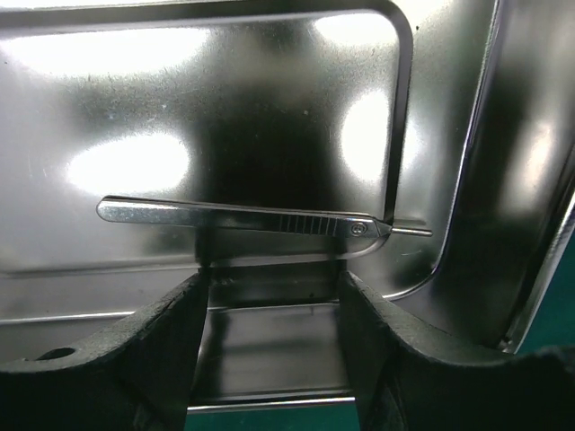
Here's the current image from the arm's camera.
**Question:** camera distance: the surface at (x=244, y=242) less than the tray floor at (x=136, y=107)?
(A) No
(B) Yes
**Answer:** A

**Question:** Tell me the distance between the camera and the flat steel scalpel handle at (x=243, y=219).
(A) 8.6 inches
(B) 5.4 inches
**Answer:** B

**Question:** The surface at (x=255, y=31) and the surface at (x=139, y=230): which is further from the camera?
(A) the surface at (x=255, y=31)
(B) the surface at (x=139, y=230)
**Answer:** B

**Question:** What distance is the surface at (x=429, y=180) from the camera at?
(A) 5.2 inches
(B) 1.0 inches
(C) 1.7 inches
(D) 3.0 inches
**Answer:** A

**Question:** Which is at less depth: the surface at (x=154, y=50) or the surface at (x=318, y=299)?
(A) the surface at (x=318, y=299)
(B) the surface at (x=154, y=50)
**Answer:** B

**Question:** So is the surface at (x=172, y=213) further from the camera than 2.6 inches, would you say?
(A) No
(B) Yes
**Answer:** B

**Question:** What distance separates the tray floor at (x=136, y=107) from the flat steel scalpel handle at (x=243, y=219)?
(A) 4.3 inches
(B) 2.1 inches
**Answer:** B

**Question:** Find the distance between the surface at (x=172, y=213) and the surface at (x=429, y=180).
(A) 1.9 inches
(B) 3.9 inches
**Answer:** B

